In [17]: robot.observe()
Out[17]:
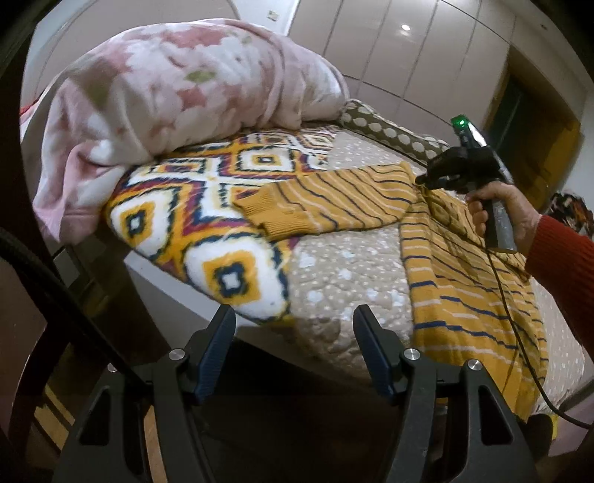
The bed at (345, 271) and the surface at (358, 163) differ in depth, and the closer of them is the bed at (345, 271).
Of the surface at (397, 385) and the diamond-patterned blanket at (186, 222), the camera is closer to the surface at (397, 385).
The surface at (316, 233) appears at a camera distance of 9.3 inches.
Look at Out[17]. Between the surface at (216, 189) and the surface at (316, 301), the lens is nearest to the surface at (316, 301).
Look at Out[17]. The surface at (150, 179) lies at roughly 9.0 inches from the camera.
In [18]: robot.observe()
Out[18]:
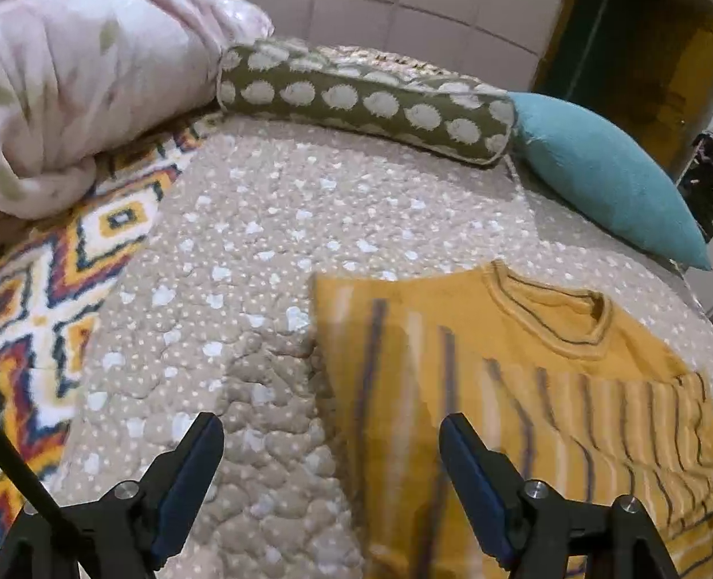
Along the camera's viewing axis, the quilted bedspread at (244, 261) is 9.9 inches out.
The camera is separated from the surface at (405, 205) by 13.9 inches.
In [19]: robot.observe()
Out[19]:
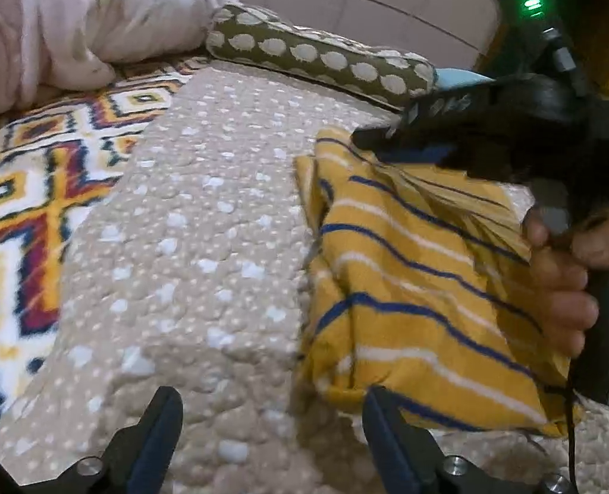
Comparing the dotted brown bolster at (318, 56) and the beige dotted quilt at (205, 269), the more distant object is the dotted brown bolster.
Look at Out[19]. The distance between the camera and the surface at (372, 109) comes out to 23.6 inches.
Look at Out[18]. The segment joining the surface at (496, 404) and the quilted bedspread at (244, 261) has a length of 7.7 inches.
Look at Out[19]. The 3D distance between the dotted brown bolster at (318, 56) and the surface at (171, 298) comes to 20.8 inches.
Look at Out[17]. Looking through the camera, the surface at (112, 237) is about 9.4 inches away.
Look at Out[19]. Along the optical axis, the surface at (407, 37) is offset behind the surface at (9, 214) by 66.2 inches.
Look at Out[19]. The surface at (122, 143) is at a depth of 11.9 inches.
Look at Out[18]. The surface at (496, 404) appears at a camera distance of 6.9 inches.
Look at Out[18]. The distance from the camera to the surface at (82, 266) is 8.6 inches.
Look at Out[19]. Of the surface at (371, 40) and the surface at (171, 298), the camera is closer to the surface at (171, 298).
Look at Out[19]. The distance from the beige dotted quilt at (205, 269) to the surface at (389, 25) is 86.2 inches.
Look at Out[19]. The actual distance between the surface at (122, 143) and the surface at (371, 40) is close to 81.3 inches.
